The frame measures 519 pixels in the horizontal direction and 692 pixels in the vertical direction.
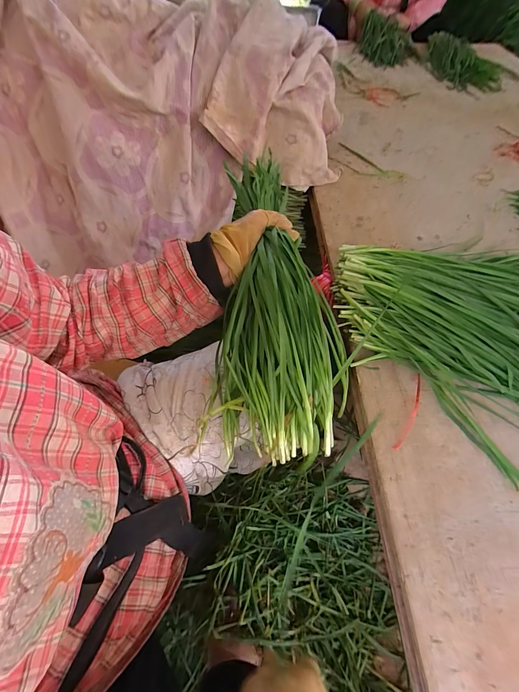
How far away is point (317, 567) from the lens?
0.546 meters

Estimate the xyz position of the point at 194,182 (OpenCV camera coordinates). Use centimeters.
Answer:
(-13.4, -33.6, 59.2)

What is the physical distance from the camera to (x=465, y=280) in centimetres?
38.5

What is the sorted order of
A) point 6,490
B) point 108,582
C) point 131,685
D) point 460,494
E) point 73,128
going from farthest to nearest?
1. point 73,128
2. point 131,685
3. point 460,494
4. point 108,582
5. point 6,490

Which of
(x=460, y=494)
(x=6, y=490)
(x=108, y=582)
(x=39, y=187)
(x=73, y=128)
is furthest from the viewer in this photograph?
(x=39, y=187)

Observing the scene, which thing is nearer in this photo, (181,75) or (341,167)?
(181,75)

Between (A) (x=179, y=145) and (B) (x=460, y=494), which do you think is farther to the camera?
(A) (x=179, y=145)

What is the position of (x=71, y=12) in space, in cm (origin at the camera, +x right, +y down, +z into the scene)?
(-34.8, -61.7, 53.4)

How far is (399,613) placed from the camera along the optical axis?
294 mm

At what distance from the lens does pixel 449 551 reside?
302 mm

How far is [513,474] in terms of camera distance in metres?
0.342

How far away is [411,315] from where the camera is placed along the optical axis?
0.387 meters

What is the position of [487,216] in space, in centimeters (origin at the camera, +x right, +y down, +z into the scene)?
(47.0, -26.7, 59.4)

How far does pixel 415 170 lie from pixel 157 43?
611 millimetres

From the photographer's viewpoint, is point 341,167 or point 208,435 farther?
point 341,167

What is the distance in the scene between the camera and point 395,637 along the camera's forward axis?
55.2 centimetres

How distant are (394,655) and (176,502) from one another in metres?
0.570

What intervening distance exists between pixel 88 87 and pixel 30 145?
17.6 centimetres

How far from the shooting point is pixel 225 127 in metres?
0.551

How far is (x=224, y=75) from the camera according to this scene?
0.549 metres

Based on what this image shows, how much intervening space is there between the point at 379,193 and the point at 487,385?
46.0cm

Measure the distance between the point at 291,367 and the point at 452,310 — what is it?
24.5cm

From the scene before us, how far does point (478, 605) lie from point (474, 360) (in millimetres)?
265
